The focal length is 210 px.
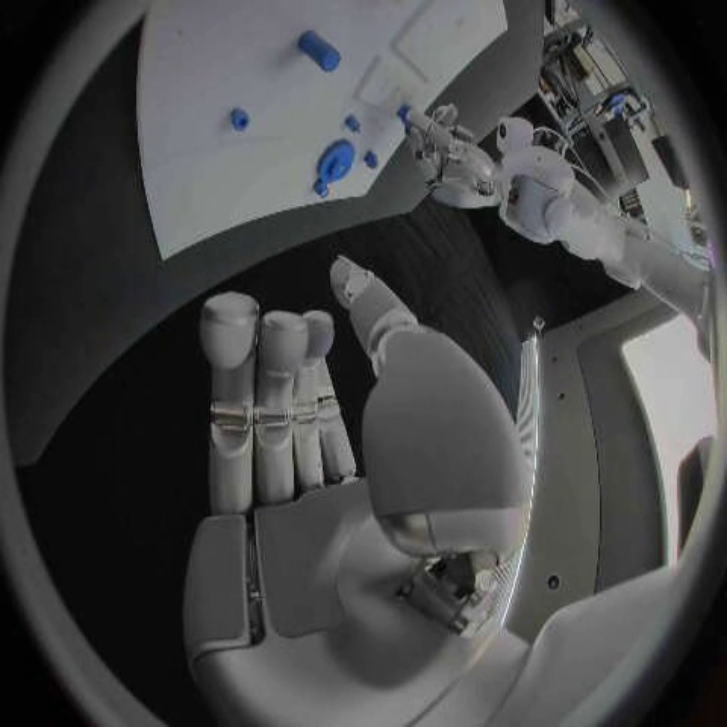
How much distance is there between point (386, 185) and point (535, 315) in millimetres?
2953

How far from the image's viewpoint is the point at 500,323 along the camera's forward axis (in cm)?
184.5

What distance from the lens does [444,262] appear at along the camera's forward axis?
137.3cm

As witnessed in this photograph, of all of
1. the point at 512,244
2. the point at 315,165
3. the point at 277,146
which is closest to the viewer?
the point at 277,146

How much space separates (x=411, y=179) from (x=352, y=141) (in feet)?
1.020

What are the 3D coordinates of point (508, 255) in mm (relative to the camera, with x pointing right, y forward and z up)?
(2097, 2229, 1198)

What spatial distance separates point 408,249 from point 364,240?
0.342m

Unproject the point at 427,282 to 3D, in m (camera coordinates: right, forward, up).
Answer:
(0.424, 1.146, 0.386)

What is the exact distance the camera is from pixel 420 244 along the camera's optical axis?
4.028 ft

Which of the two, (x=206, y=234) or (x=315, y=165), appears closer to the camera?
(x=206, y=234)

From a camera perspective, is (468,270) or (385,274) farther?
(468,270)

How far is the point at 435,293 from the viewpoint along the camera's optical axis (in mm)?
1165

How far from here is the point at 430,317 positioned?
106.7 cm

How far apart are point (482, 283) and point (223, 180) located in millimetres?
2241

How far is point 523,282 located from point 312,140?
315.5cm

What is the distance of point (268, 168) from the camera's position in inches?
6.98

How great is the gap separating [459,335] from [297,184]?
1220 millimetres

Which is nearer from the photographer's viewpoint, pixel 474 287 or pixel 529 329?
pixel 474 287

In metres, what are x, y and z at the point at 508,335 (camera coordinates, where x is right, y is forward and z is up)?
(1.704, 1.928, 0.247)

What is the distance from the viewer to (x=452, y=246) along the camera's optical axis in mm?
1572

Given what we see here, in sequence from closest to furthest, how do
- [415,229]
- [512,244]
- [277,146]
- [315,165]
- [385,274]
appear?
1. [277,146]
2. [315,165]
3. [385,274]
4. [415,229]
5. [512,244]

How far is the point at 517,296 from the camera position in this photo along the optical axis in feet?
7.518

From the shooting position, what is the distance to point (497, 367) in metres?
1.484
